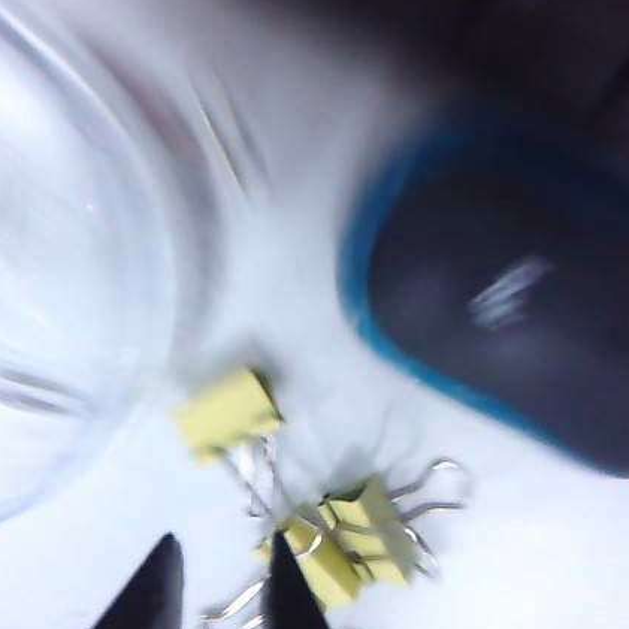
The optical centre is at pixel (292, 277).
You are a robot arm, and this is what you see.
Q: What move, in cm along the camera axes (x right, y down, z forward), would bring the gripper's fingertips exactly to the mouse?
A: (5.5, -3.4, 2.8)
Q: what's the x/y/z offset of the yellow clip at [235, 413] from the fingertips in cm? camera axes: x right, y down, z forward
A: (-0.6, -0.2, 7.8)
